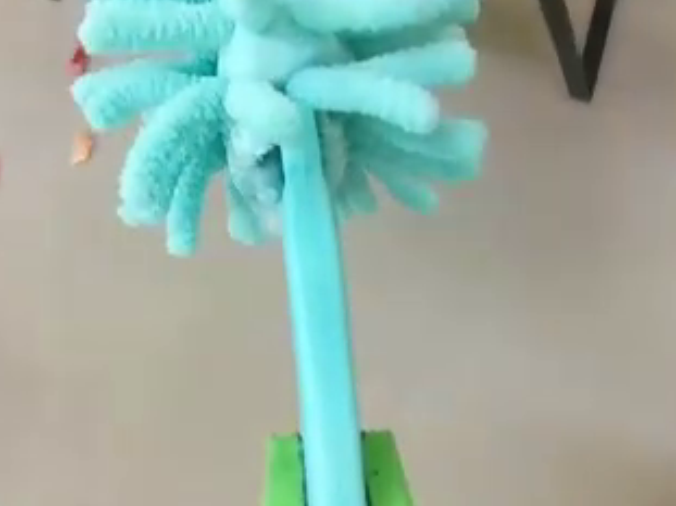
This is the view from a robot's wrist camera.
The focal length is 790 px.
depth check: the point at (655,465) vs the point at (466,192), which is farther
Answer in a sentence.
Measured from the camera, the farther of the point at (655,465) and the point at (466,192) is the point at (466,192).

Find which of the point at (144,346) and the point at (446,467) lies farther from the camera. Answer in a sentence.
Of the point at (144,346) and the point at (446,467), the one sitting further away is the point at (144,346).

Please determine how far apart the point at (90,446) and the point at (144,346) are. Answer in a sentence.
Measured in 3D, the distance from the point at (90,446) to the point at (144,346) is 7.6 centimetres.

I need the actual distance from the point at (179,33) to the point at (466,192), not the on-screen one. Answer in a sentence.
The point at (179,33) and the point at (466,192) are 27.4 centimetres apart.

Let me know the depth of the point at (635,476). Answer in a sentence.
The distance between the lens and the point at (635,476) is 34.2 centimetres.

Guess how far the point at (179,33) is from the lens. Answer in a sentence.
The distance between the lens and the point at (179,33) is 13.8 centimetres.

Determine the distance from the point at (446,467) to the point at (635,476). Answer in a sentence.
The point at (446,467) and the point at (635,476) are 9.3 centimetres apart.

